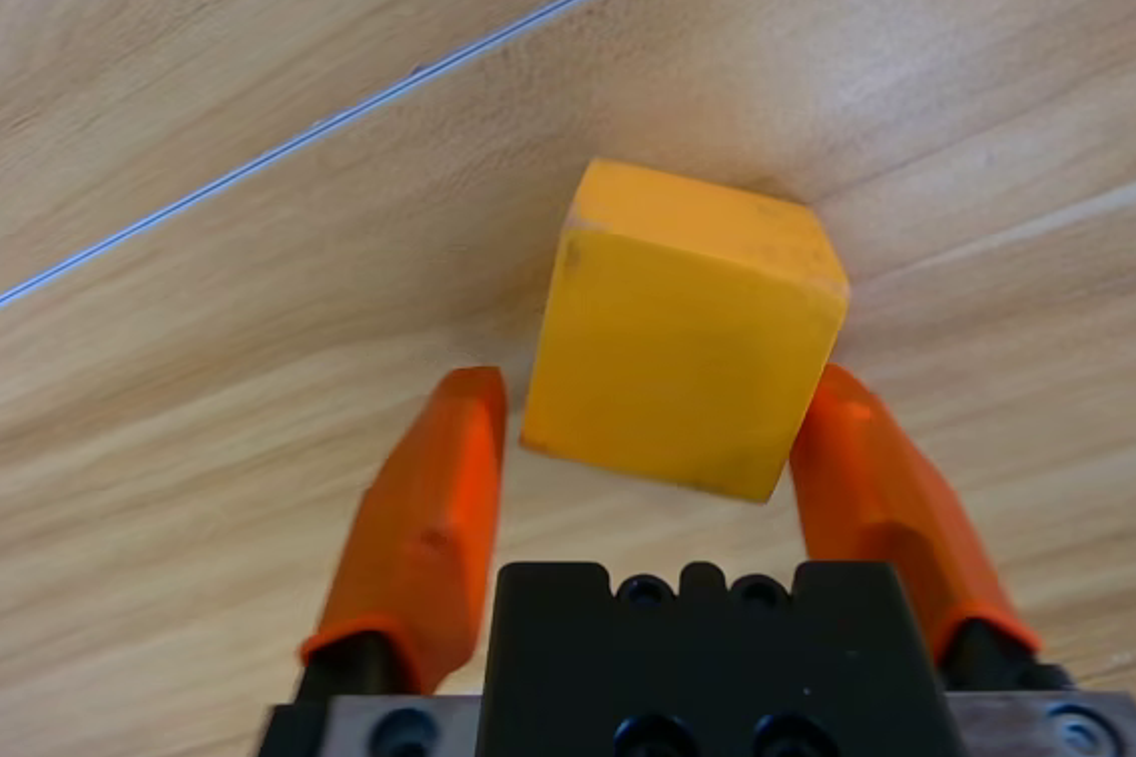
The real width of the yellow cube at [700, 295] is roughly 4.0 cm.
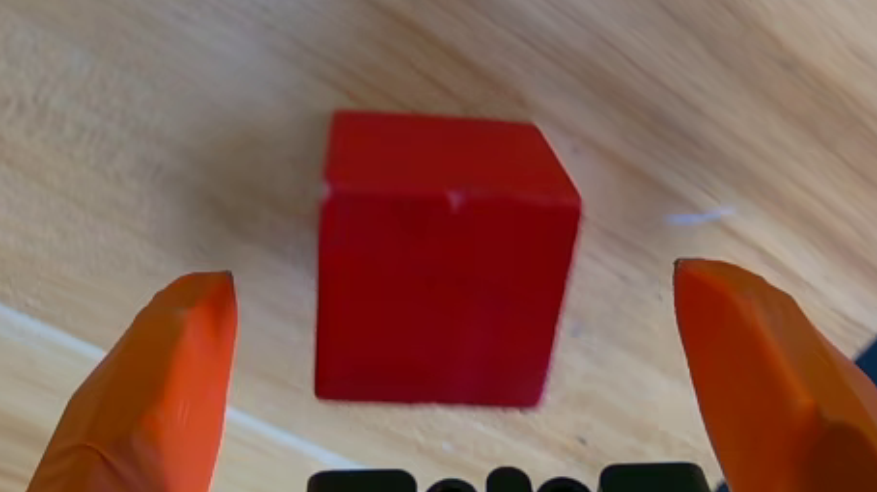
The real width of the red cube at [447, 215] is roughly 3.8 cm.
